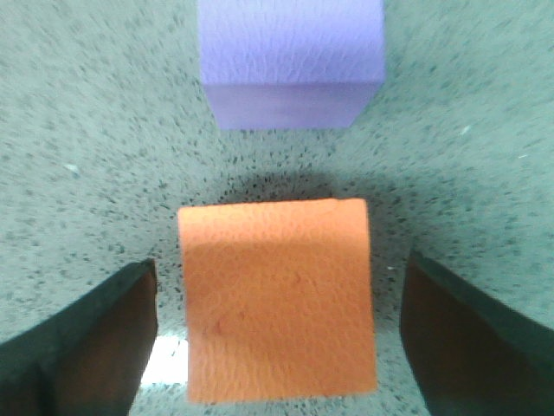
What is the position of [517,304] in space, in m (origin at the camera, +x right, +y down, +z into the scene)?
(0.108, 0.052, 0.193)

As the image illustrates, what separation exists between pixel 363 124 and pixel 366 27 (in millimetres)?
65

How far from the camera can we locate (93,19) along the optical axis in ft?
0.661

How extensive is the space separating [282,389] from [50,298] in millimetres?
119

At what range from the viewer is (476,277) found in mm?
194

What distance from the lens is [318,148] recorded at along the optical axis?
198 millimetres

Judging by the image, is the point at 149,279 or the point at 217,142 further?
the point at 217,142

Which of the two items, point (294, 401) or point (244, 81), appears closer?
point (244, 81)

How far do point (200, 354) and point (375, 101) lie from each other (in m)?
0.135

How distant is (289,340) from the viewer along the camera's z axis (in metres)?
0.131

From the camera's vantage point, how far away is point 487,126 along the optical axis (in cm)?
20.1

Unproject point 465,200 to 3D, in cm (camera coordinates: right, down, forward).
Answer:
(8.6, 0.5, 19.7)

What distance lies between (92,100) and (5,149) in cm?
4.5

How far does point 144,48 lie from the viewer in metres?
0.201

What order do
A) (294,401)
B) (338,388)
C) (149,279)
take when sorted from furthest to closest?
1. (294,401)
2. (338,388)
3. (149,279)

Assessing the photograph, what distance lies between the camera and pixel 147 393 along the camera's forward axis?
18.6cm

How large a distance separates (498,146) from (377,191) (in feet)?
0.198

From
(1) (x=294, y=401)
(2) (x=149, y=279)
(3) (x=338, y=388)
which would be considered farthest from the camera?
(1) (x=294, y=401)

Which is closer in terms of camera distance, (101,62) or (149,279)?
(149,279)

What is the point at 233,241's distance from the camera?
0.443 ft

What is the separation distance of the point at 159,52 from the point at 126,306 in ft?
0.467

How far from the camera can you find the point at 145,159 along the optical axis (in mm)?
196

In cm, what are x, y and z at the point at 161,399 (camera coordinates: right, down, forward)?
(-5.1, 9.2, 18.6)
